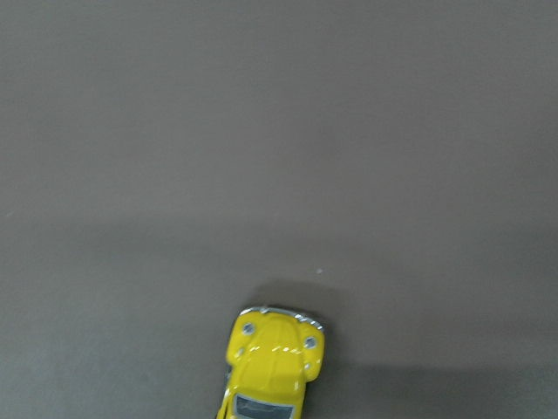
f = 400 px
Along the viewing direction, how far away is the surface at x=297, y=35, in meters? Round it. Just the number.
0.19

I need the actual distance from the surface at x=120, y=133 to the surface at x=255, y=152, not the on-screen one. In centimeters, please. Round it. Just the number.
7

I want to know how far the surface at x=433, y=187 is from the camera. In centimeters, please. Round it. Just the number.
21

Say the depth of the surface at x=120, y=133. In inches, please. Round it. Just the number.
8

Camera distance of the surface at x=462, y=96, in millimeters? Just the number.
191

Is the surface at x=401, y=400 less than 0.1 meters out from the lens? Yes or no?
No.

